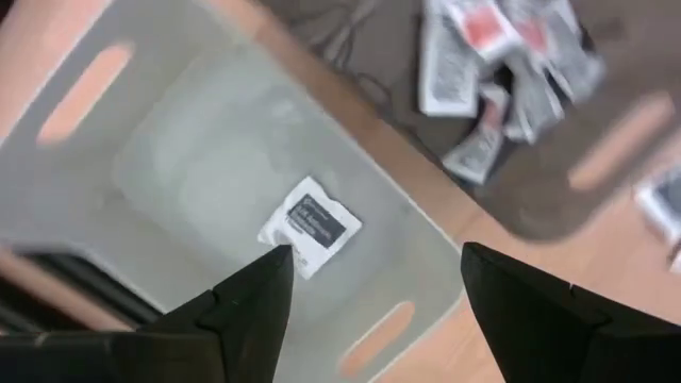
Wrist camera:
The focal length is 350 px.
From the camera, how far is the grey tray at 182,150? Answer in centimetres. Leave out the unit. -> 21.6
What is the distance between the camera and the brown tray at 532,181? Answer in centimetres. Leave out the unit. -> 23.3
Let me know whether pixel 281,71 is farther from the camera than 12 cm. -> Yes.
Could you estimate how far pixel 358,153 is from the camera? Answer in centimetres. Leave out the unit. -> 22.1
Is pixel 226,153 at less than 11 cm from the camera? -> No.
